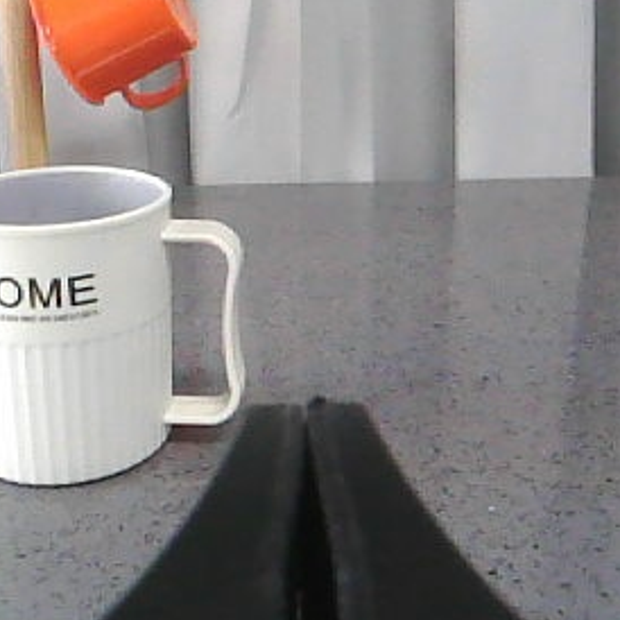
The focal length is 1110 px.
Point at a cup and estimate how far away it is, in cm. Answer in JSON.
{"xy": [53, 252], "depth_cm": 36.5}
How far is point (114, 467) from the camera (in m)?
0.397
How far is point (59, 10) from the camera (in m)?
0.593
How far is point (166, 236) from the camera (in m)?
0.393
